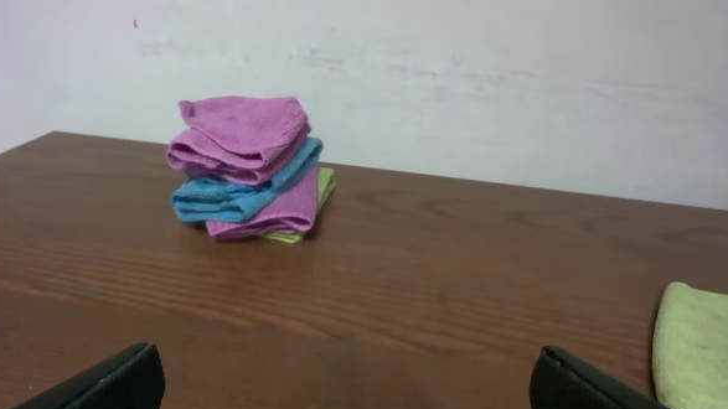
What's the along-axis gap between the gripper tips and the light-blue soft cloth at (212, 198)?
about 12.0 in
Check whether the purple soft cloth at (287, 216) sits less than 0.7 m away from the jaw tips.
yes
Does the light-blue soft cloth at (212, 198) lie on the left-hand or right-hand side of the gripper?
left
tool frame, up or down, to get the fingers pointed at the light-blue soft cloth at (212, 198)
down
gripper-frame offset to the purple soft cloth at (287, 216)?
left 2.2 in, down 4.0 in and forward 11.8 in
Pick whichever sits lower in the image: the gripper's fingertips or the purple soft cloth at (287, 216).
the gripper's fingertips
